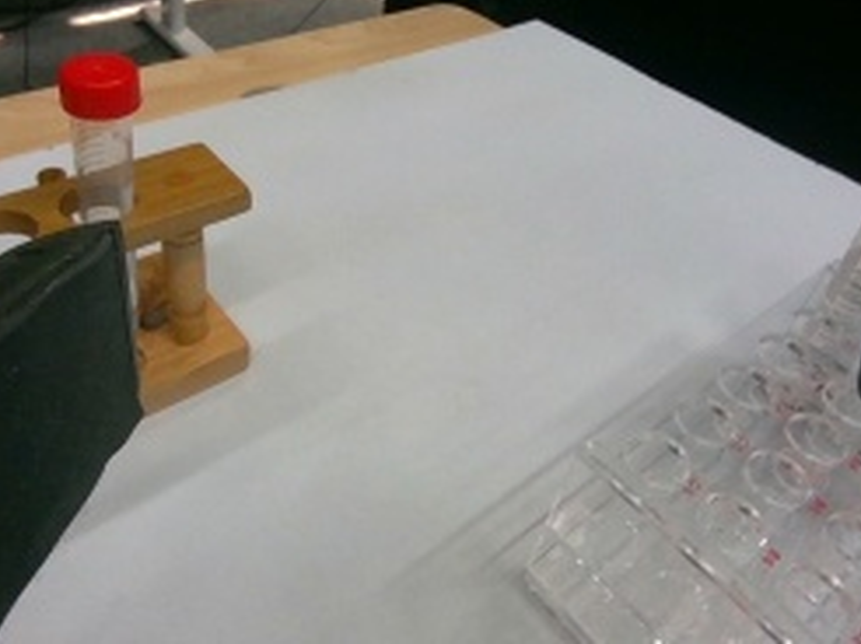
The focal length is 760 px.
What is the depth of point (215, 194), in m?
0.25
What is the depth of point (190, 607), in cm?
22.6
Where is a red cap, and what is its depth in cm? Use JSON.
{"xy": [99, 75], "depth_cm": 20.6}
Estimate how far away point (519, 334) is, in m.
0.34
